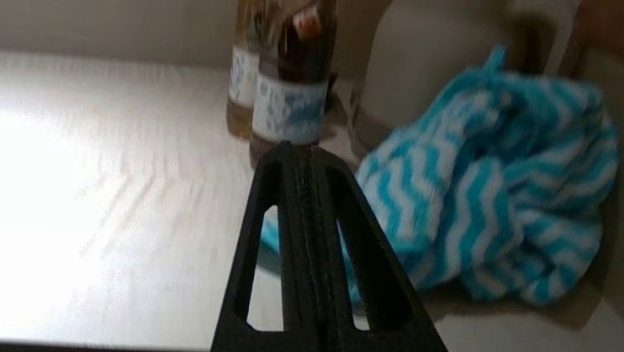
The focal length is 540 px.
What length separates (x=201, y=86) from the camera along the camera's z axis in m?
0.70

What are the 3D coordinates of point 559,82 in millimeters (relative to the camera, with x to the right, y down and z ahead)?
(166, -63, 384)

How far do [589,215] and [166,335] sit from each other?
309mm

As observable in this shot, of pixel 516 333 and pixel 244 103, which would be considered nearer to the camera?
pixel 516 333

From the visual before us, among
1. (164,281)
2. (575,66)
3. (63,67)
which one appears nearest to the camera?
(164,281)

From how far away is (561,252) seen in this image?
37.6cm

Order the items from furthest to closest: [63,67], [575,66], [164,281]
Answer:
[63,67], [575,66], [164,281]

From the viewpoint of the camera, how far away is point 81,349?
0.30 metres

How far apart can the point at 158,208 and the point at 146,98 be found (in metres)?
0.25

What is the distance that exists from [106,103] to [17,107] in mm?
95

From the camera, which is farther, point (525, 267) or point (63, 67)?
point (63, 67)

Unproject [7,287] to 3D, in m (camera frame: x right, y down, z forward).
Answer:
(-0.194, 0.071, 0.327)

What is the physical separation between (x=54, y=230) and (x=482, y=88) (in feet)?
1.07

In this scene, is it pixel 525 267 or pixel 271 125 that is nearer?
pixel 525 267

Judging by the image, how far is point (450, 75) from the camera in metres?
0.49

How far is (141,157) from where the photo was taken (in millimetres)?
506

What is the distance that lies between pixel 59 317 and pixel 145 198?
0.15 metres

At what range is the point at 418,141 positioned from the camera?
1.315 feet

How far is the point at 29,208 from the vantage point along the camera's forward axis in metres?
0.41

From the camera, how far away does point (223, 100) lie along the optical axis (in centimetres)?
67.1

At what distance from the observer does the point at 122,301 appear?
334mm

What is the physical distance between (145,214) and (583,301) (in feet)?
1.11

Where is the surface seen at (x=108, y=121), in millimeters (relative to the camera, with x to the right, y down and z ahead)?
(-220, -59, 569)
